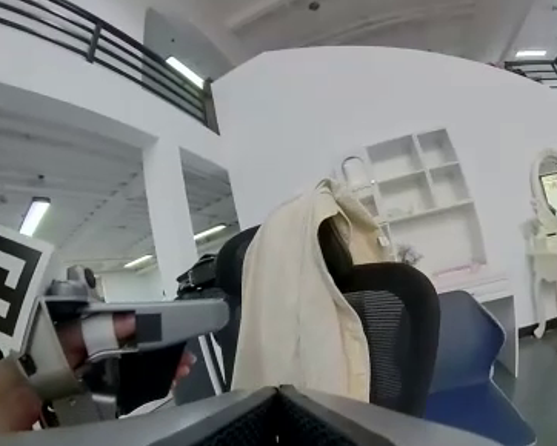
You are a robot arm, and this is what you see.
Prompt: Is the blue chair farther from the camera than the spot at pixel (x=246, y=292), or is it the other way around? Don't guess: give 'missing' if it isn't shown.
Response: blue chair

